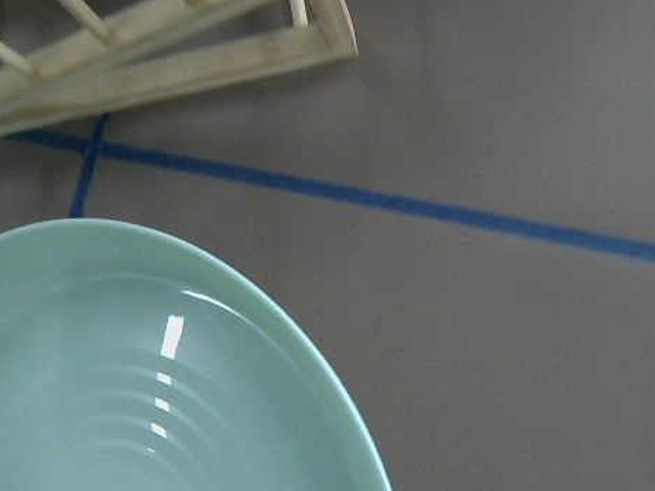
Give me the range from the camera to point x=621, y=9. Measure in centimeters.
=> around 38.8 centimeters
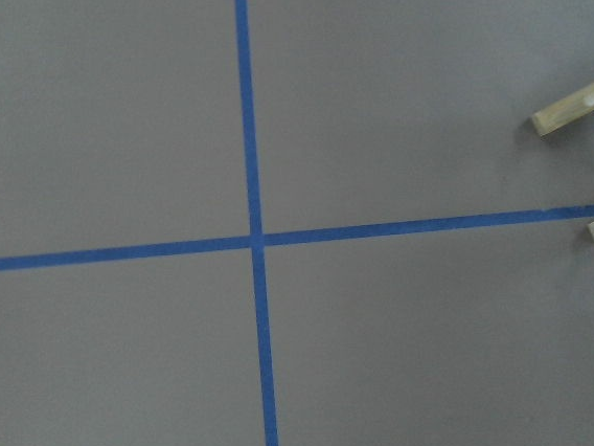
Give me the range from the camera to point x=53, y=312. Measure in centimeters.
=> around 38.0 centimeters
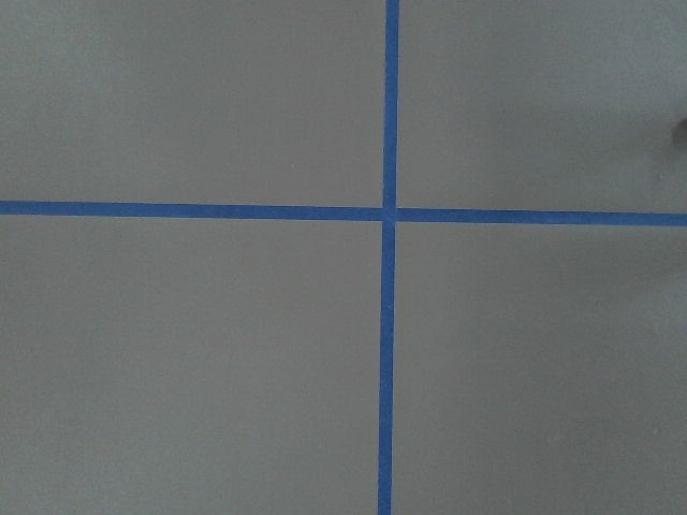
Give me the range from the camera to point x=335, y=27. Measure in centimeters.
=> around 36.9 centimeters
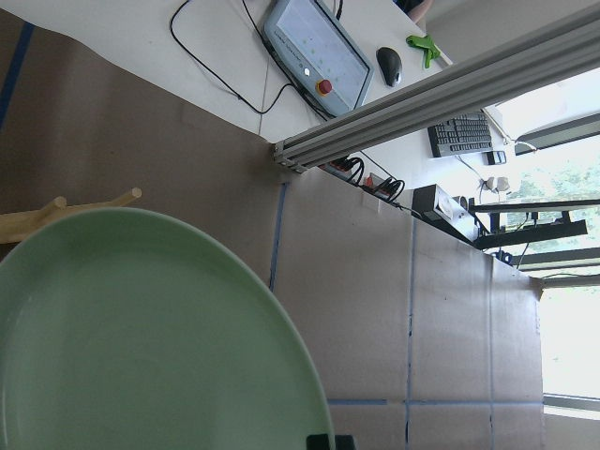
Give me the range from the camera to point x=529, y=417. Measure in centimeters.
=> around 130.8 centimeters
